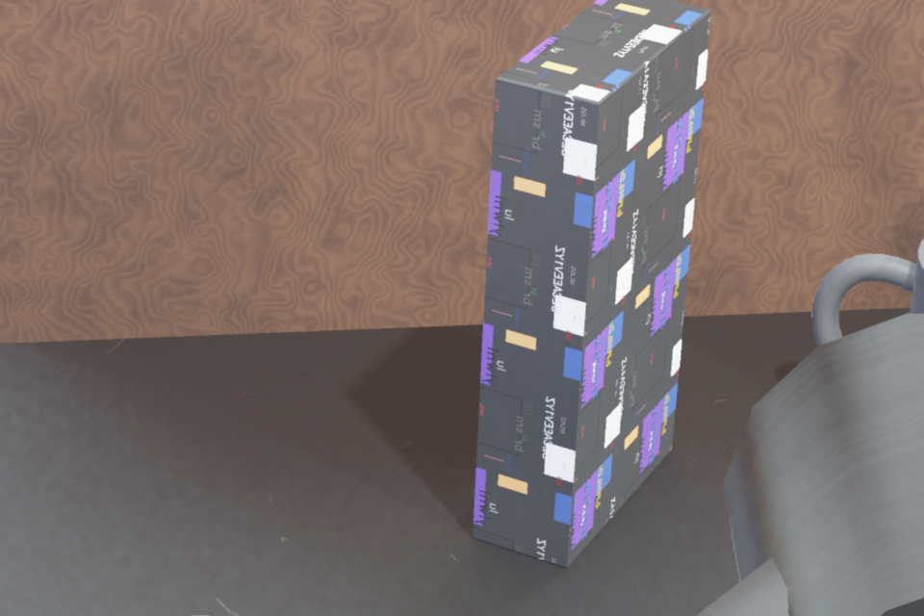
- the box at (586, 270) z distance from camera: 88.7 cm
- pixel (848, 451) z-depth: 59.1 cm
- pixel (230, 220) distance to camera: 115.9 cm
- pixel (850, 218) depth estimate: 120.4 cm
